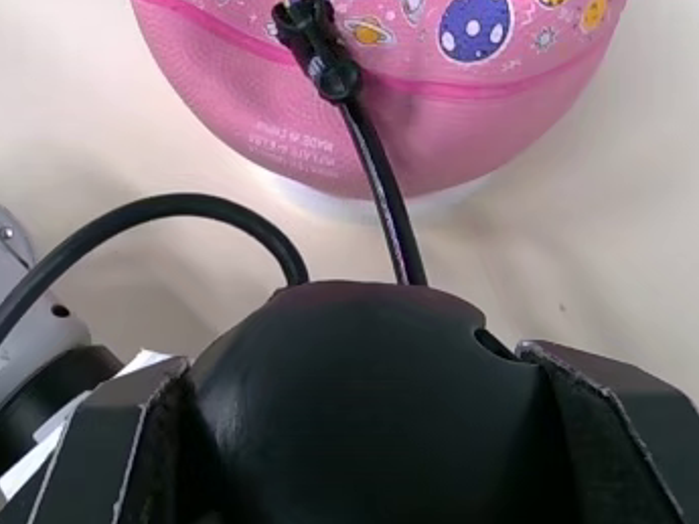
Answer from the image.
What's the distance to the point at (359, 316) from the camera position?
9.0 centimeters

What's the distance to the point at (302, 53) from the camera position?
24.2 centimeters

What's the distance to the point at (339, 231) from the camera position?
30.9 centimeters

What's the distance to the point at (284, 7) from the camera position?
24.3 centimeters

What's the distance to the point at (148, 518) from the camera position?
7.1 centimeters

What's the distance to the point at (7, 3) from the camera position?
40.5 centimeters

